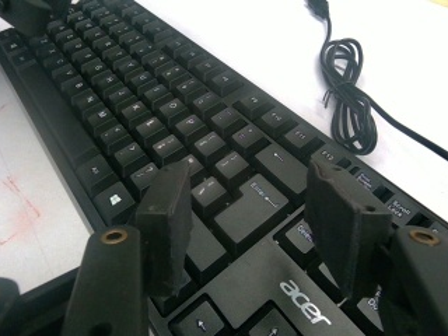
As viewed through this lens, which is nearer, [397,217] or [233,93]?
[397,217]

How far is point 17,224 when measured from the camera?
16.5cm

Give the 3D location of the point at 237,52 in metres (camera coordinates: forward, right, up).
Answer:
(0.257, 0.011, 0.098)

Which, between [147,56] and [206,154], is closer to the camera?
[206,154]

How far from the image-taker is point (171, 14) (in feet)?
0.98

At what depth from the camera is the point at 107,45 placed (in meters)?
0.23

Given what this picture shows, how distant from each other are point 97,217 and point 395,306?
13.0cm

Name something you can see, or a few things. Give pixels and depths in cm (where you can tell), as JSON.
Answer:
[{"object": "keyboard", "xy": [136, 90], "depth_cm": 20.1}, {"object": "coiled cable", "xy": [348, 105]}]

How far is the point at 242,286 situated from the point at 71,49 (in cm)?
21.6

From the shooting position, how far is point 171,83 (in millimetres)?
200

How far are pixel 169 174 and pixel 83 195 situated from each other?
0.09 meters

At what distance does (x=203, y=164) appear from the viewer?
16.4 cm

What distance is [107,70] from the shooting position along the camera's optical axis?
8.45 inches

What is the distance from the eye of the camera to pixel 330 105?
0.21 meters

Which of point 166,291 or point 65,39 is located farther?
point 65,39

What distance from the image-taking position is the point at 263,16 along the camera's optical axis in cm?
29.1

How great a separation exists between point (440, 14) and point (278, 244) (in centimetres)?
29.4

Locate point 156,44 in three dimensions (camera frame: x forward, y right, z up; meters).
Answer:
(0.236, -0.053, 0.097)
